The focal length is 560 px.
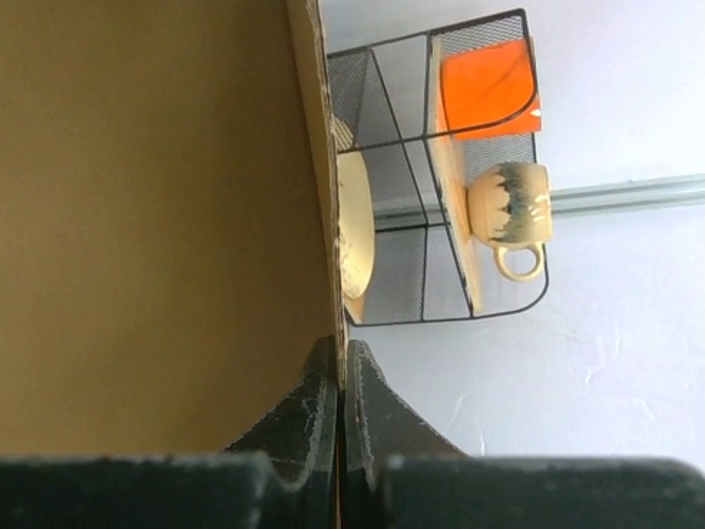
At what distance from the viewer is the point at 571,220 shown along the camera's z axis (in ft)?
2.545

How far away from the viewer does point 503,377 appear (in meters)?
0.661

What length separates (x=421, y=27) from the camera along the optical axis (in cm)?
63.0

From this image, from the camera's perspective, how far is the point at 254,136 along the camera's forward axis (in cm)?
14.7

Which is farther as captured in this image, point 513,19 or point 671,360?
point 671,360

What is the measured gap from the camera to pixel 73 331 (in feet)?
0.525

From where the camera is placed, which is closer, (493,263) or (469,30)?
(469,30)

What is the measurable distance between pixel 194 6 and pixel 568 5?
560mm

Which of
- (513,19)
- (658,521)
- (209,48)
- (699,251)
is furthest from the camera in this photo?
(699,251)

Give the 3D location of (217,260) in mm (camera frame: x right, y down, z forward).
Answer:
(-37, -1, 154)

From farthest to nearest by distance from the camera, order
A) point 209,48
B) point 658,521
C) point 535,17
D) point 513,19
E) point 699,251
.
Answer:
point 699,251
point 535,17
point 513,19
point 209,48
point 658,521

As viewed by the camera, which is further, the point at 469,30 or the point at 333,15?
the point at 333,15

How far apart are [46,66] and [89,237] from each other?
0.045m

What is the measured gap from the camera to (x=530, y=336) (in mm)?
686

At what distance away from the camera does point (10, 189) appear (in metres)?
0.151

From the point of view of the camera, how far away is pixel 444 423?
2.115ft

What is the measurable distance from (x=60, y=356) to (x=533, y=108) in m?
0.453

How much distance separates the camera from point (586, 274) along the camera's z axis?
28.30 inches

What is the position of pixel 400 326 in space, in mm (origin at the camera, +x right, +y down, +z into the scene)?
(63, 81, 738)

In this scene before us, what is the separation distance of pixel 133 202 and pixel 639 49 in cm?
63.7

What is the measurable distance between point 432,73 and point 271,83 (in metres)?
0.409

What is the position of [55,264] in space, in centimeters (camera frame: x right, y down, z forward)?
(-8.3, 0.0, 15.6)

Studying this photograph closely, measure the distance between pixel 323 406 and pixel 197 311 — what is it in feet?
0.245
